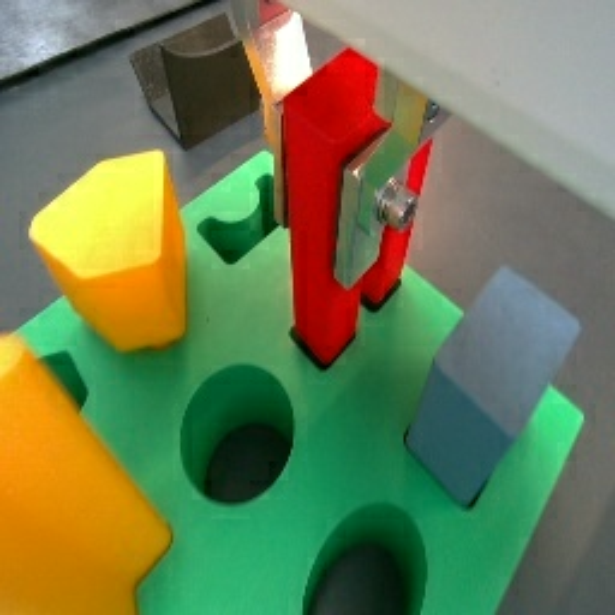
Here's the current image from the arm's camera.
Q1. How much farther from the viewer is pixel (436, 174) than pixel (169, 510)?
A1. It's 0.183 m deeper.

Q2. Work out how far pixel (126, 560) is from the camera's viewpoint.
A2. It's about 0.130 m away.

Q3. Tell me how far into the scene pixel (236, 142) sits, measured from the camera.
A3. I'd say 0.373 m.

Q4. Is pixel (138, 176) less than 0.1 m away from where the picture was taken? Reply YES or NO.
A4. NO

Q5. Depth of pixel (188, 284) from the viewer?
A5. Roughly 0.216 m.

